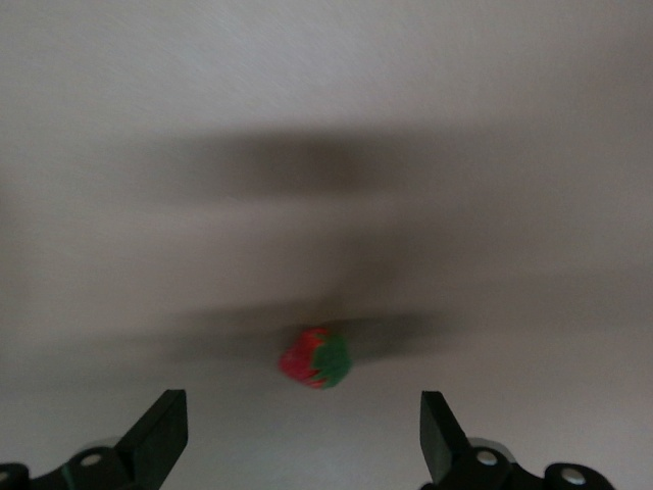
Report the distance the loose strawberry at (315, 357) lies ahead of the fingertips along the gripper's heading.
3.6 centimetres.
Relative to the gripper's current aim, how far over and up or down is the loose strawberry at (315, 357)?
Right by 0.3 centimetres, up by 0.4 centimetres.
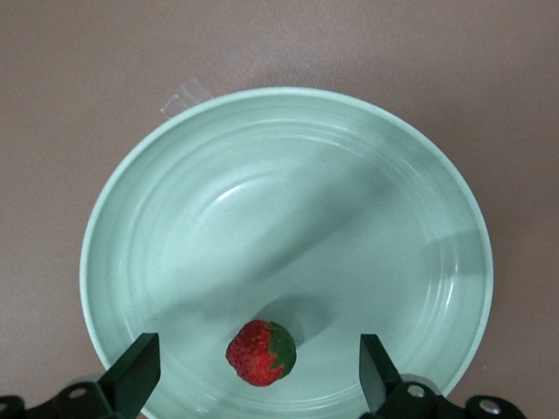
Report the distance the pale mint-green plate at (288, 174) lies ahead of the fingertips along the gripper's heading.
1.2 centimetres.
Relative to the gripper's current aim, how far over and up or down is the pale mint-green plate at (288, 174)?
Right by 1.4 centimetres, up by 8.1 centimetres.
